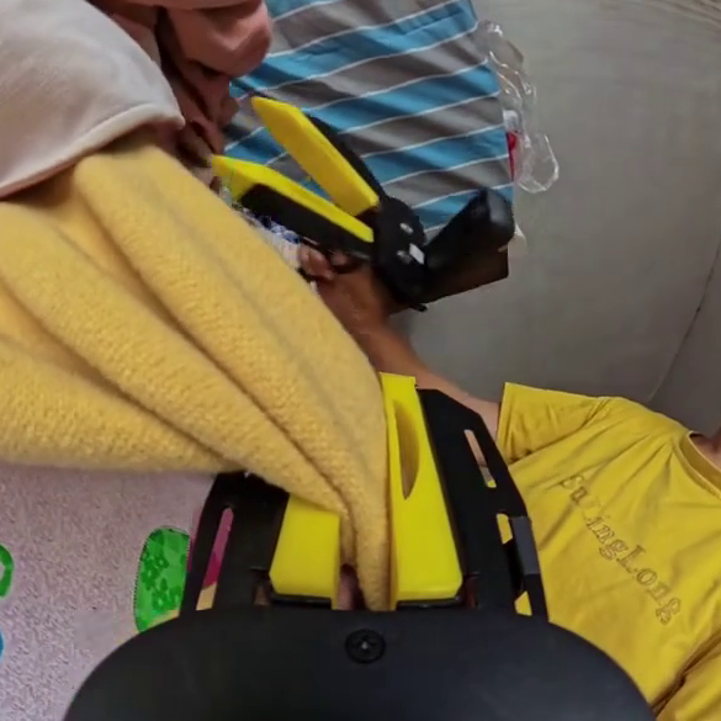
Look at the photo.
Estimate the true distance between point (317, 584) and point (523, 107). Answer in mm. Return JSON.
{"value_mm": 917}
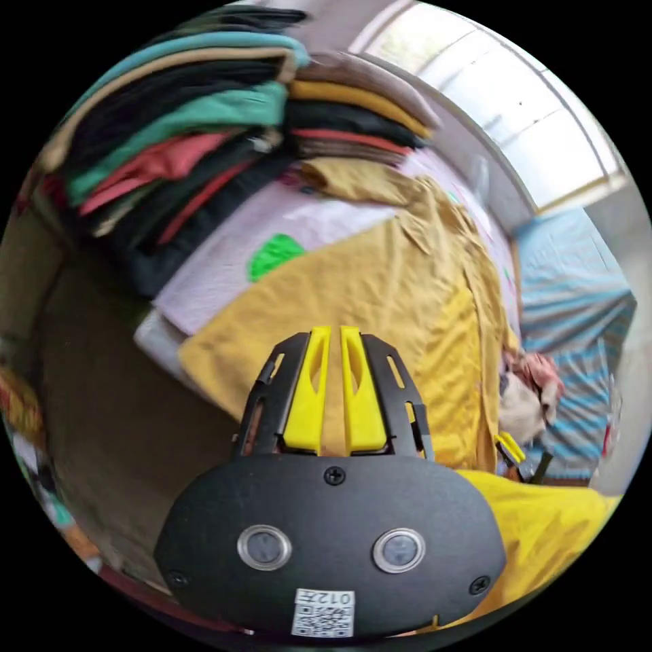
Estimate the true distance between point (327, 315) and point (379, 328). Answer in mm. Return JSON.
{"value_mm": 91}
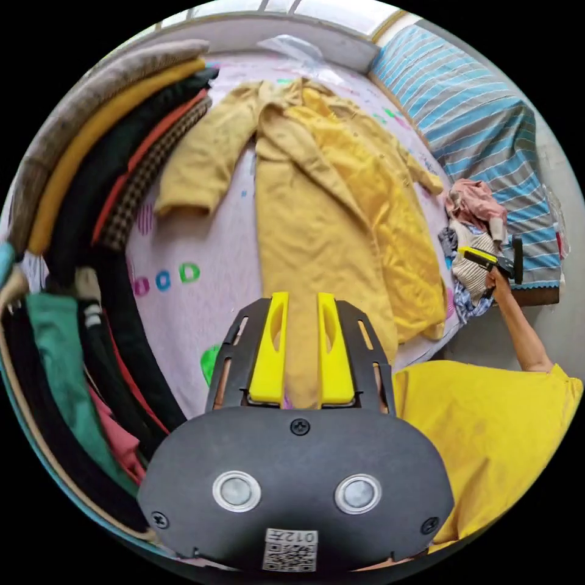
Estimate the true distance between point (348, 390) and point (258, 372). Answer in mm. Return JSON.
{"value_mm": 39}
